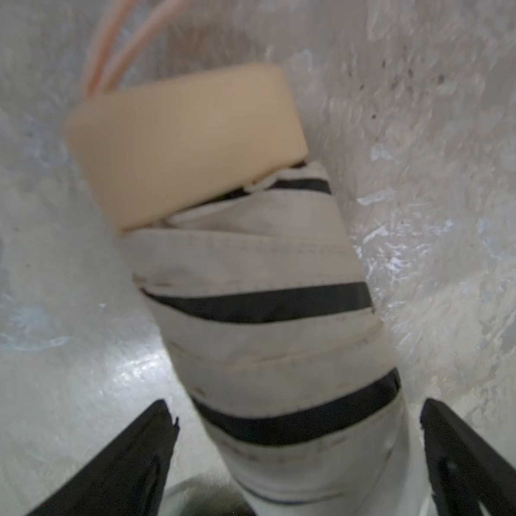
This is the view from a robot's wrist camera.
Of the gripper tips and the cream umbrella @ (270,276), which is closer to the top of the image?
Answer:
the cream umbrella @ (270,276)
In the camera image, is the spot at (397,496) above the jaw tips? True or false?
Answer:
false
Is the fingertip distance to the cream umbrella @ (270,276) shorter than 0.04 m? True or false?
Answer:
false
